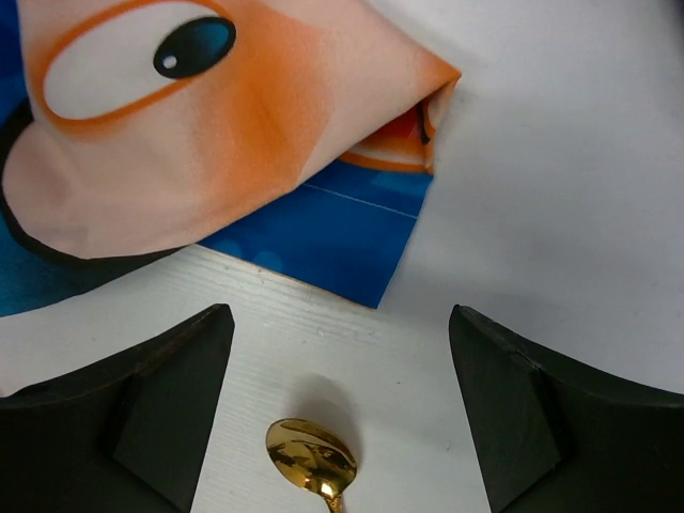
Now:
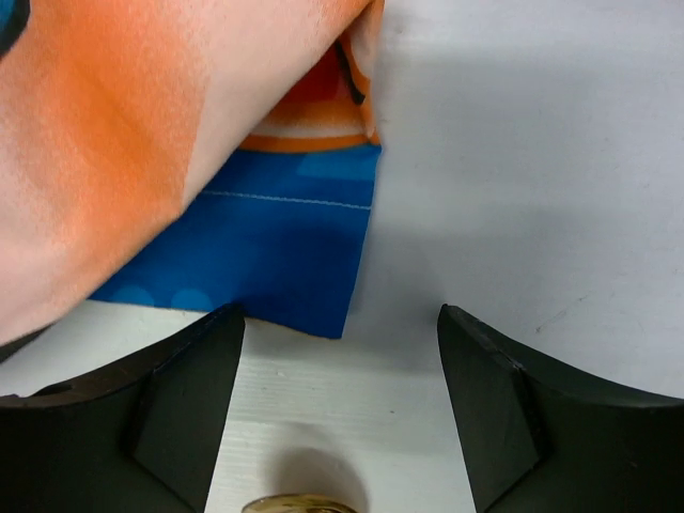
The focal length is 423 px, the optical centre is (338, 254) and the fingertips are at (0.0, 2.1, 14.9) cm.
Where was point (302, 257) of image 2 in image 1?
[359, 243]
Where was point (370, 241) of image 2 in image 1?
[411, 242]
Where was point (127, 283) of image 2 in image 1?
[228, 237]
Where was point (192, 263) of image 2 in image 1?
[278, 232]
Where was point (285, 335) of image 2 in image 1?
[332, 299]
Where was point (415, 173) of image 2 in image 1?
[453, 200]
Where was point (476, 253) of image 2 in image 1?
[486, 269]
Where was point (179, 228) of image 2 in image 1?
[276, 205]
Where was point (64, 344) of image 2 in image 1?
[163, 274]
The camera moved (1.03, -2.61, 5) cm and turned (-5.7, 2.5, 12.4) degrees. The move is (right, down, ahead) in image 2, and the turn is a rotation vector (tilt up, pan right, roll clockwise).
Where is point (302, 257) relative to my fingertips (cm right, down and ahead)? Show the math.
Same point in image 1: (359, 243)
Lens distortion: small
With the camera's turn undone = (359, 243) rotated by (5.7, -2.5, -12.4) degrees = (333, 199)
Parallax in y = 199 - 257 = -58 px
Pixels from centre = 199 - 254 = -55 px
Depth = (focal length * move down - pixels from centre * move ahead) / parallax = (423 * (-2.61) - (-55) * 5) / (-58) = (-1104.03 - (-275)) / (-58) = -829.03 / (-58) = 14.3 cm
Right of the camera = (x - centre x) * depth / focal length = (302 - 338) * 14.3 / 423 = -1.2 cm
Down from the camera = (y - centre y) * depth / focal length = (257 - 254) * 14.3 / 423 = 0.1 cm
From the fingertips = (right, down, depth) - fingertips = (-1.2, 0.1, 14.3) - (0.0, 2.1, 14.9) = (-1.2, -2.0, -0.6) cm
Is that point where the fingertips would close? no
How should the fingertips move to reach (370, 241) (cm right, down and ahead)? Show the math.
Same point in image 1: (411, 242)
Lens distortion: small
With the camera's turn undone = (411, 242) rotated by (5.7, -2.5, -12.4) degrees = (384, 187)
Parallax in y = 187 - 241 = -54 px
Pixels from centre = 187 - 254 = -67 px
Depth = (focal length * move down - pixels from centre * move ahead) / parallax = (423 * (-2.61) - (-67) * 5) / (-54) = (-1104.03 - (-335)) / (-54) = -769.03 / (-54) = 14.2 cm
Right of the camera = (x - centre x) * depth / focal length = (370 - 338) * 14.2 / 423 = 1.1 cm
Down from the camera = (y - centre y) * depth / focal length = (241 - 254) * 14.2 / 423 = -0.4 cm
From the fingertips = (right, down, depth) - fingertips = (1.1, -0.4, 14.2) - (0.0, 2.1, 14.9) = (1.1, -2.5, -0.7) cm
Is that point where the fingertips would close? no
